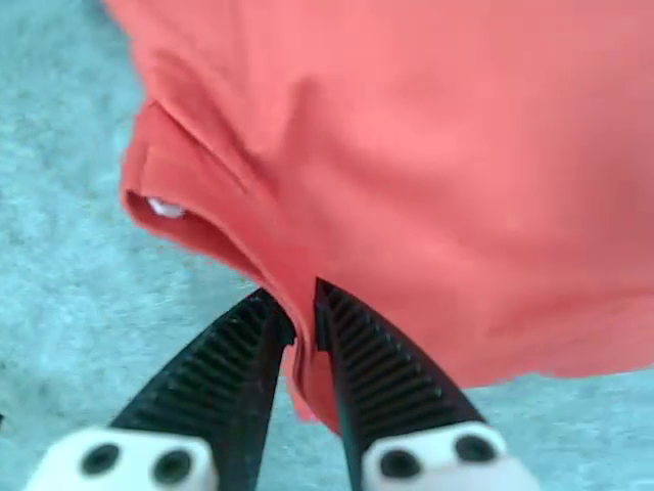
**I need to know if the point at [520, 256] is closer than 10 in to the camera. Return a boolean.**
true

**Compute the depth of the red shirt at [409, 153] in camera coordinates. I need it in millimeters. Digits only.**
148

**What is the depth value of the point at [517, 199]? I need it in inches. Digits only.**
6.2

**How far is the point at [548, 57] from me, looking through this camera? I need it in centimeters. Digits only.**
13.8

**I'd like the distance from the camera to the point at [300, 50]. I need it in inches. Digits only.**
5.3

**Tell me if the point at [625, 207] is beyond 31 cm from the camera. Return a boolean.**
false

